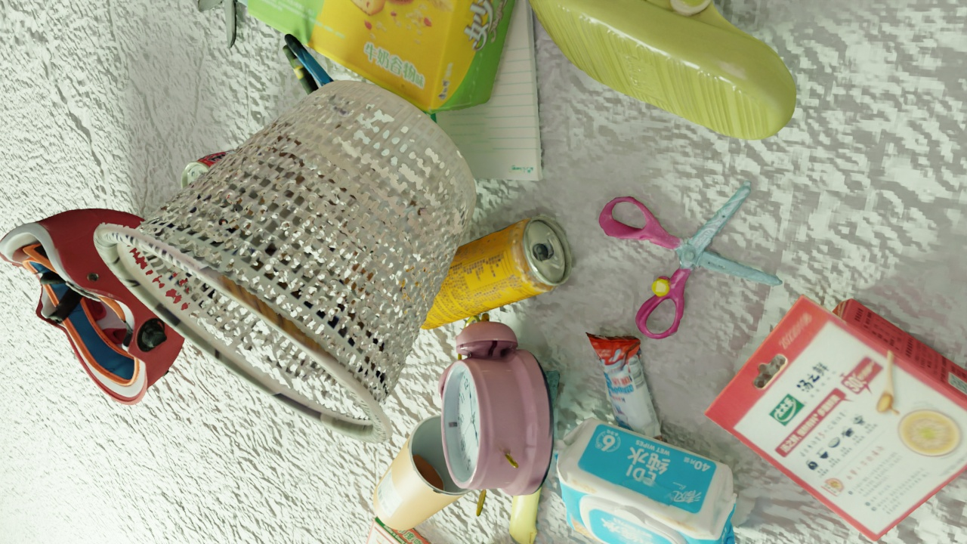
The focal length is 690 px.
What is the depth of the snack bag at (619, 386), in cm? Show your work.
Opposite edges: (616, 336), (650, 437)
True span: about 8.2 cm
Apparent span = sqrt((650 - 616)^2 + (437 - 336)^2) = 107 px
Depth = focal length * true span / apparent span = 690 * 8.2 / 107 = 52.9 cm
